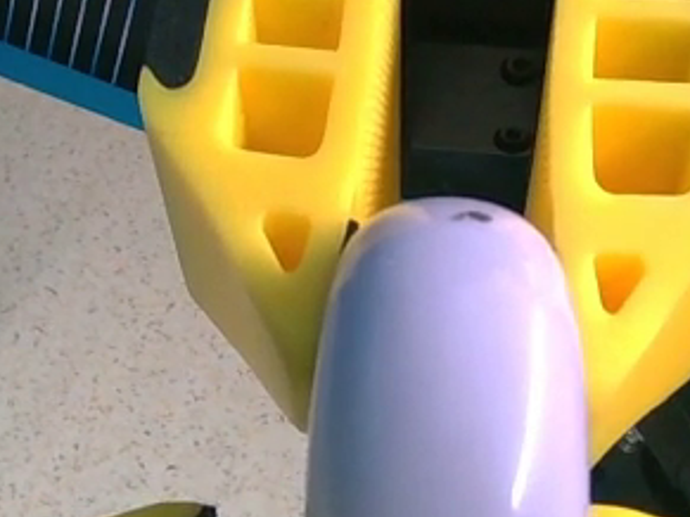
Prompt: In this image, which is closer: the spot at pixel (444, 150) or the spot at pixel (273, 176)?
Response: the spot at pixel (273, 176)

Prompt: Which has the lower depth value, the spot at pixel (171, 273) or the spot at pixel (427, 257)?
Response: the spot at pixel (427, 257)

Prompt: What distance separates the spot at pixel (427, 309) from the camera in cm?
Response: about 7.0 cm

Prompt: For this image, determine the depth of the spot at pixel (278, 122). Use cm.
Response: about 10.2 cm

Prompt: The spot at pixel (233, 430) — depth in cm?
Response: about 47.1 cm

